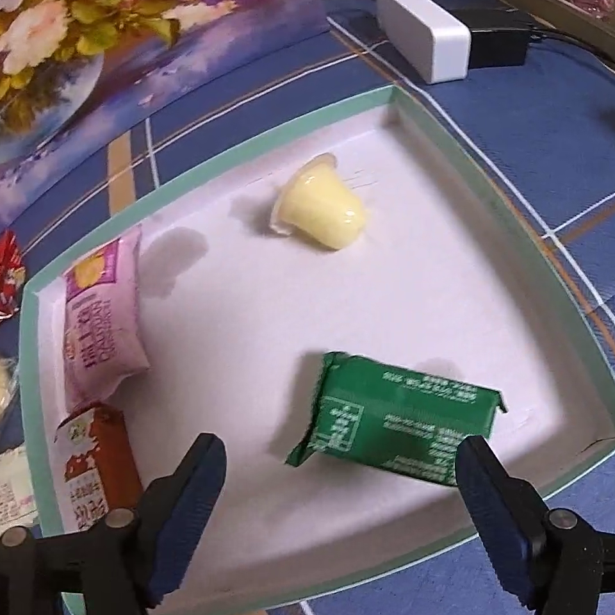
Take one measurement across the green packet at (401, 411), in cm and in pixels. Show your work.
True span: about 3.9 cm
Endpoints: (387, 469), (412, 371)
Apparent span = sqrt((412 - 387)^2 + (469 - 371)^2) = 101 px
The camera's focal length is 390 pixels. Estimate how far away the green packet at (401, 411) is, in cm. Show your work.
Depth = focal length * true span / apparent span = 390 * 3.9 / 101 = 15.1 cm
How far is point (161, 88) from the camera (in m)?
0.283
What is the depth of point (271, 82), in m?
0.276
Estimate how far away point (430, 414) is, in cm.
14.4
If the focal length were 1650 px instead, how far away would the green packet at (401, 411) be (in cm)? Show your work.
Depth = focal length * true span / apparent span = 1650 * 3.9 / 101 = 63.7 cm
